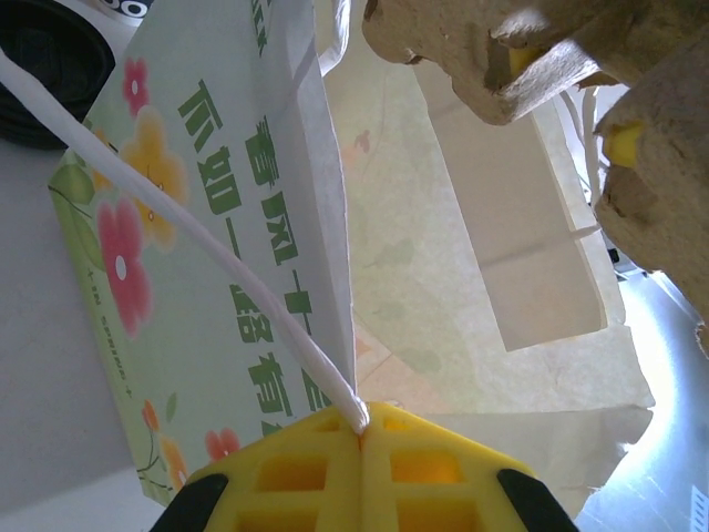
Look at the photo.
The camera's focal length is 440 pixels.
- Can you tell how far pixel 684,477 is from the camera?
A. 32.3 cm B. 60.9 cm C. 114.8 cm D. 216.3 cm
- B.
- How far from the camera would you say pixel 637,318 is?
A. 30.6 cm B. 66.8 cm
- B.
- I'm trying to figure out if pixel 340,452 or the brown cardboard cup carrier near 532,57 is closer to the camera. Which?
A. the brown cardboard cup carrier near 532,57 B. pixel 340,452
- B.
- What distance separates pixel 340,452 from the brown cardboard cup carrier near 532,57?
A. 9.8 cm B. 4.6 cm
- A.
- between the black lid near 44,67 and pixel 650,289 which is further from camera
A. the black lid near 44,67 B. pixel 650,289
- B.
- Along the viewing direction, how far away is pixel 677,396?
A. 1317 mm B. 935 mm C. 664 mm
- C.
